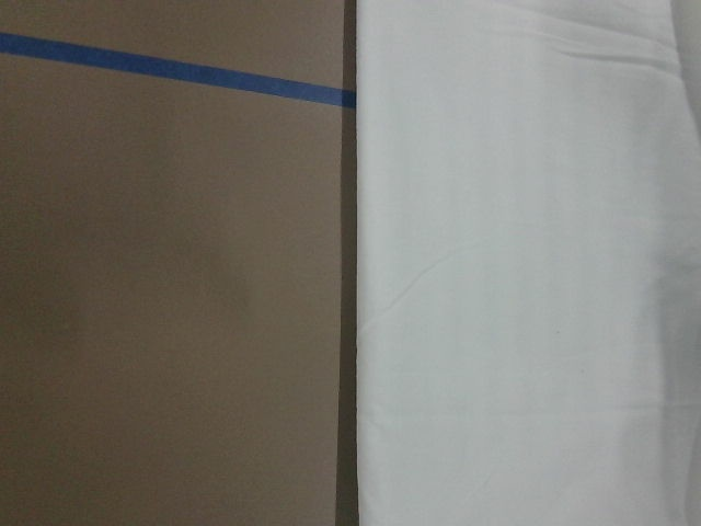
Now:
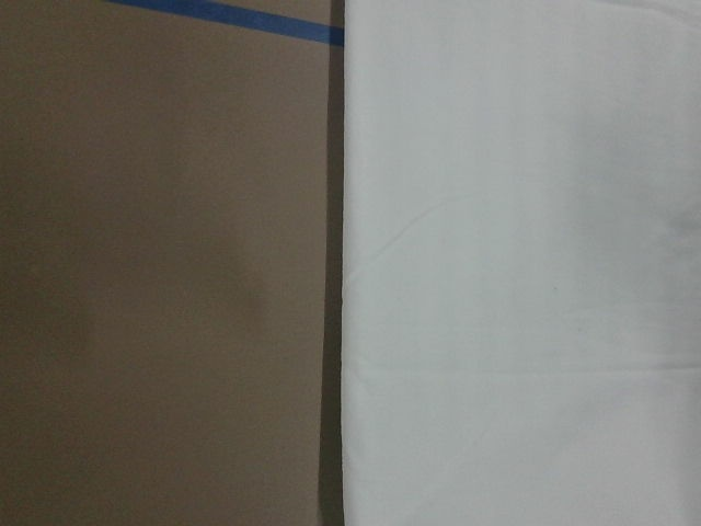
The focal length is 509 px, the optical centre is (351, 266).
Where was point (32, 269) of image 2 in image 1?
[102, 414]
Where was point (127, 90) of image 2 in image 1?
[177, 257]
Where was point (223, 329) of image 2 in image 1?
[261, 452]
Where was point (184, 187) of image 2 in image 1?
[225, 334]
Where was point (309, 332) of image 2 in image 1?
[333, 448]
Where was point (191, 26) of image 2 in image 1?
[227, 200]
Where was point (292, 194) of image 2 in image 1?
[315, 331]
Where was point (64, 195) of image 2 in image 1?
[127, 350]
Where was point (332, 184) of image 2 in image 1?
[347, 319]
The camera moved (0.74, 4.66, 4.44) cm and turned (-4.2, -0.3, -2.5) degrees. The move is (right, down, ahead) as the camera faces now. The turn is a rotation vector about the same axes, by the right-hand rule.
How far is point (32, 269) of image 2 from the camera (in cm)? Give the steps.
Same point in image 1: (102, 414)
Lens distortion: small
With the camera's turn undone = (102, 414) rotated by (4.2, 0.3, 2.5) degrees = (104, 363)
Disparity in y = 363 − 269 = 94 px
Pixels from centre = 363 − 266 = 97 px
Depth = (focal length × move down − pixels from centre × move ahead) ÷ disparity = (509 × 4.66 − 97 × 4.44) ÷ 94 = (2371.94 − 430.68) ÷ 94 = 1941.26 ÷ 94 = 20.7 cm
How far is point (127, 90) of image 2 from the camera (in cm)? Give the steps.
Same point in image 1: (177, 257)
Lens distortion: small
With the camera's turn undone = (177, 257) rotated by (4.2, 0.3, 2.5) degrees = (181, 212)
Disparity in y = 212 − 90 = 122 px
Pixels from centre = 212 − 266 = -54 px
Depth = (focal length × move down − pixels from centre × move ahead) ÷ disparity = (509 × 4.66 − (-54) × 4.44) ÷ 122 = (2371.94 − (-239.76)) ÷ 122 = 2611.7 ÷ 122 = 21.4 cm
